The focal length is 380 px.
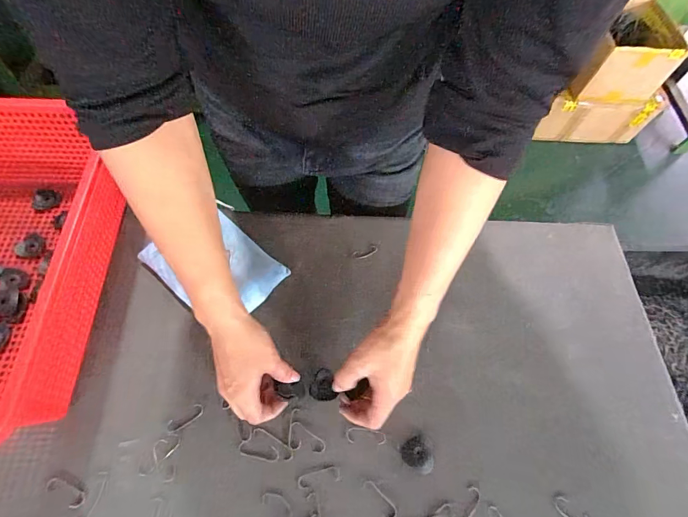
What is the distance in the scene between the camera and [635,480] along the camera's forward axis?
1.321 ft

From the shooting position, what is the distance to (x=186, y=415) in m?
0.420

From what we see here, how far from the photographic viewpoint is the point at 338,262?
52.1 cm

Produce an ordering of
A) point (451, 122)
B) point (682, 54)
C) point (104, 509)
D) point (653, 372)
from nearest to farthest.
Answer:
point (451, 122), point (104, 509), point (653, 372), point (682, 54)

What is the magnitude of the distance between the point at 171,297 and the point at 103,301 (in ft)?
0.283

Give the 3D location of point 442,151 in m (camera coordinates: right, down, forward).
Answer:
(0.083, -0.090, 0.317)

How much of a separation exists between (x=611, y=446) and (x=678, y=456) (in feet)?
0.285

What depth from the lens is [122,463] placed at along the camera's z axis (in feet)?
1.279

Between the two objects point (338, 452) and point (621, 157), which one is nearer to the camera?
point (338, 452)

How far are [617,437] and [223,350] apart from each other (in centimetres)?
44.1

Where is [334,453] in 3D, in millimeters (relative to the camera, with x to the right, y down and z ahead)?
(-10, 213, 410)

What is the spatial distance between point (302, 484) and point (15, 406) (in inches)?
10.54

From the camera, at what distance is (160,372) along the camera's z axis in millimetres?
439

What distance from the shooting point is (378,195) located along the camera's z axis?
0.551m

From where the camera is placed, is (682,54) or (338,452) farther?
(682,54)

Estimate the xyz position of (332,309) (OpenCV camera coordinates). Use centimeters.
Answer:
(-1.6, 6.7, 49.3)

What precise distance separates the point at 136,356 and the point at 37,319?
0.128m

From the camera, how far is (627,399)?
17.28 inches

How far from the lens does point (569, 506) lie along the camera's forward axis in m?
0.399

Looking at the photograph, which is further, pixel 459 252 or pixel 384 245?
pixel 384 245

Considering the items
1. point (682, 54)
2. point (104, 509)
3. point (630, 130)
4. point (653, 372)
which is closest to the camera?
point (104, 509)

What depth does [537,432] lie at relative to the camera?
42.9cm

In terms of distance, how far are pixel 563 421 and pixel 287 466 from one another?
31.6 cm
